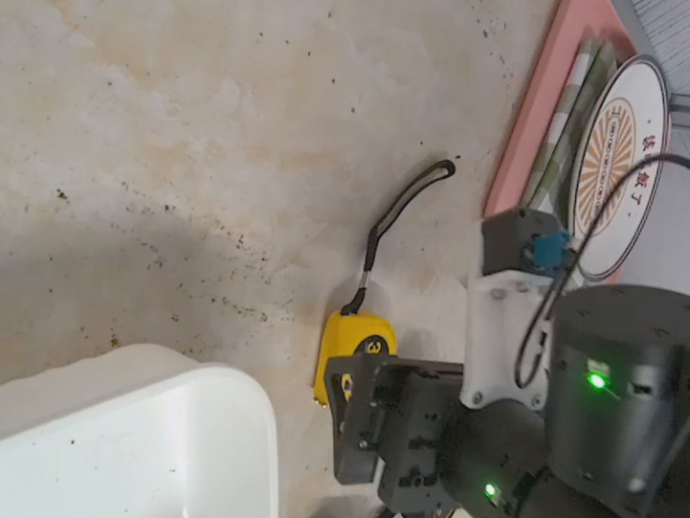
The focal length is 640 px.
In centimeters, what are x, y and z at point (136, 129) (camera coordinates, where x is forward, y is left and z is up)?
(29.6, 9.5, 5.4)

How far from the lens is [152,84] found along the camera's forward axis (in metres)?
0.296

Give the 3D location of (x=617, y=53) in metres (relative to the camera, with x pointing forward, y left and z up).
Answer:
(0.596, -0.249, 0.173)

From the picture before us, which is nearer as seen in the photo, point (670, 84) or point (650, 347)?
point (650, 347)

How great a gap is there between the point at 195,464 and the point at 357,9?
0.857ft

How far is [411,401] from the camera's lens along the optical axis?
30.8 cm

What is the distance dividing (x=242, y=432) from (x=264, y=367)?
67mm

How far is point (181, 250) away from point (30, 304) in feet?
0.250

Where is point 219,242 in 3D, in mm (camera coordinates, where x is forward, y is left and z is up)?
(345, 67, 6)

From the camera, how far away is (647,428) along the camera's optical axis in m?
0.195

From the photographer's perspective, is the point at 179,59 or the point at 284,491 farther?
the point at 284,491

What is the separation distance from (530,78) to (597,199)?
0.163 m

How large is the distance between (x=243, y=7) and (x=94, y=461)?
224 mm

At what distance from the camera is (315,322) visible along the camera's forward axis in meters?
0.414

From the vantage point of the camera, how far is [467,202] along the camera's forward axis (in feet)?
1.663

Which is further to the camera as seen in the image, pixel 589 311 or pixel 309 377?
pixel 309 377

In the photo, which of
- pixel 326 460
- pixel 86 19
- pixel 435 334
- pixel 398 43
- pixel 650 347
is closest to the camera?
pixel 650 347

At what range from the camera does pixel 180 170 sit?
31.8 centimetres

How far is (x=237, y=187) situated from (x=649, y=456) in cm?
23.1

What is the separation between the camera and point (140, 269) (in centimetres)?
31.4

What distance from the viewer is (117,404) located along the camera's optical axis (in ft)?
0.833

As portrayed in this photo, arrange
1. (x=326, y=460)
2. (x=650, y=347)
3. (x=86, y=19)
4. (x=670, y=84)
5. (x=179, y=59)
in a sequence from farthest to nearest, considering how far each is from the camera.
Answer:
(x=670, y=84) > (x=326, y=460) > (x=179, y=59) > (x=86, y=19) > (x=650, y=347)

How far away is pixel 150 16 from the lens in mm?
289
